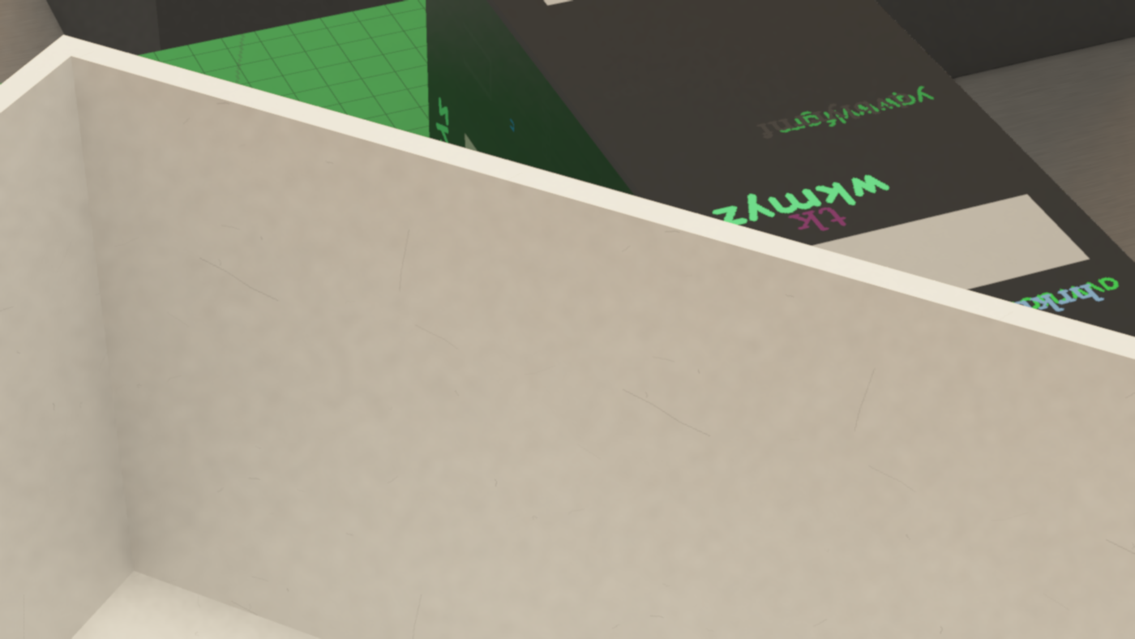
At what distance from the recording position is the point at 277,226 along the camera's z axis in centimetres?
44.2

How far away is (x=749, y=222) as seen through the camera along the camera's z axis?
1.610 ft

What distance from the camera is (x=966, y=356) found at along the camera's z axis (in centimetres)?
39.2

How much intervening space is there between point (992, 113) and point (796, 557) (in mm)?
1544

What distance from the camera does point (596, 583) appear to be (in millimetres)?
455

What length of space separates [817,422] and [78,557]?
0.155m

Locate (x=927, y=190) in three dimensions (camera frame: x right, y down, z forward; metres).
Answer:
(0.068, -0.025, 0.500)

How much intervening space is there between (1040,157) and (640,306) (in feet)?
4.975

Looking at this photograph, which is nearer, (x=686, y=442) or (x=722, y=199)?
(x=686, y=442)

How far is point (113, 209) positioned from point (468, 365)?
7.1 centimetres

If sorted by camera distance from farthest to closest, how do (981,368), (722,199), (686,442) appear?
(722,199) > (686,442) > (981,368)

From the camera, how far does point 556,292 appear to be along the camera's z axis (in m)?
0.422

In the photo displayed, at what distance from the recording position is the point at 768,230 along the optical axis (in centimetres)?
48.9

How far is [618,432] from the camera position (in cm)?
43.3

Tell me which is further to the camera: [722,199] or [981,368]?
[722,199]

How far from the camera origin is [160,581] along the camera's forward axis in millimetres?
510

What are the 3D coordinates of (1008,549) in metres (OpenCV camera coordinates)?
(0.069, 0.036, 0.409)

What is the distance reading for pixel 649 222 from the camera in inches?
15.95

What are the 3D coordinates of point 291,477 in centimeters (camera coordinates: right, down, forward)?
(-5.0, 2.9, 47.6)

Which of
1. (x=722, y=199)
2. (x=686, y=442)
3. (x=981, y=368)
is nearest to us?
(x=981, y=368)

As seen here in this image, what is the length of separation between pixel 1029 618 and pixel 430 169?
11.8 centimetres

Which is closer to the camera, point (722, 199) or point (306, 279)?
point (306, 279)
